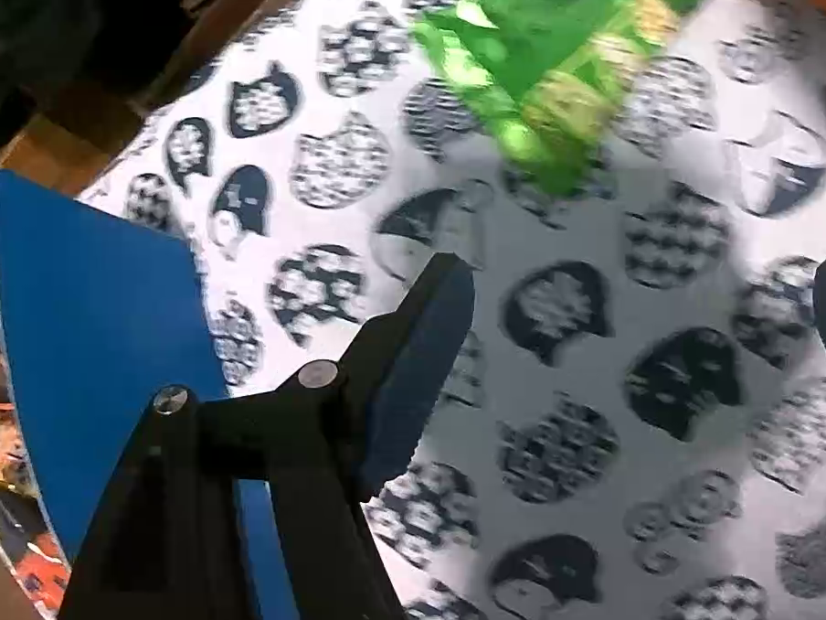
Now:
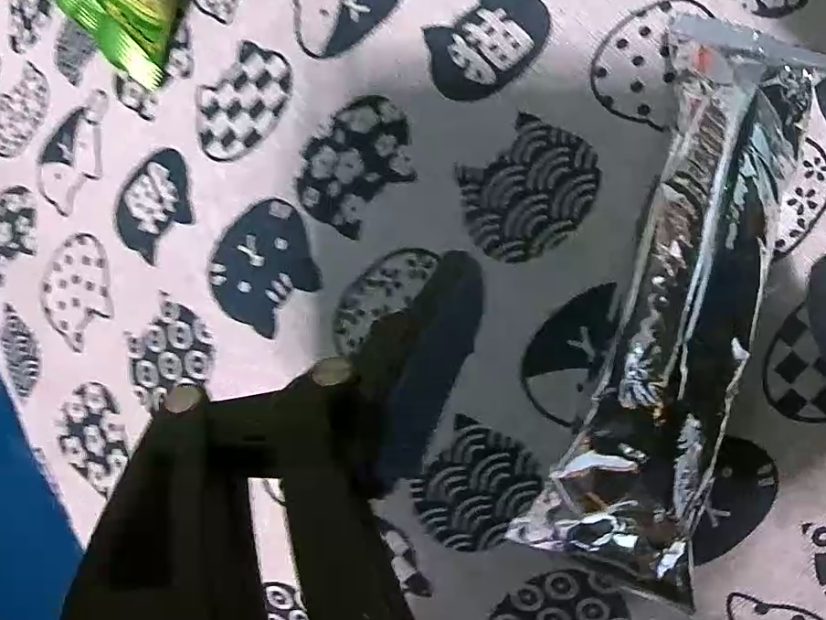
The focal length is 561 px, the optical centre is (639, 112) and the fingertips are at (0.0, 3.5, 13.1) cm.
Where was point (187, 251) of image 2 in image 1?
[600, 359]
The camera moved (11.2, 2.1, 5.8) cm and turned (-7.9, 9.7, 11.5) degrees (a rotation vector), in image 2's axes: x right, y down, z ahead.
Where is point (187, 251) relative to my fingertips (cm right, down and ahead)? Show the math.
Same point in image 1: (600, 359)
Lens distortion: too large to triangulate
Depth ≈ 12.9 cm
Right of the camera ≈ -14.2 cm
Down from the camera ≈ 4.4 cm
From the fingertips = (right, down, depth) − fingertips = (-14.2, 4.4, 12.9) − (0.0, 3.5, 13.1) = (-14.2, 0.9, -0.2) cm
If I closed now, would that point be between the fingertips? no
